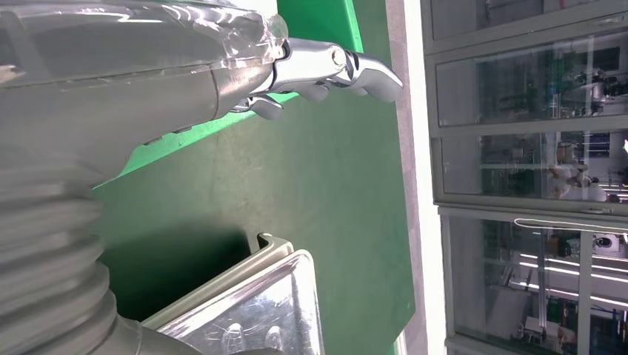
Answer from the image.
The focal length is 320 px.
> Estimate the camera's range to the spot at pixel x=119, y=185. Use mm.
around 289 mm
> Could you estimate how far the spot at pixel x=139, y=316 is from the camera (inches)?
around 11.9 in
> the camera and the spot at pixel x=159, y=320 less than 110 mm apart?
no
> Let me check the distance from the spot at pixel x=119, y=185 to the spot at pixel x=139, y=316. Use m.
around 0.127 m
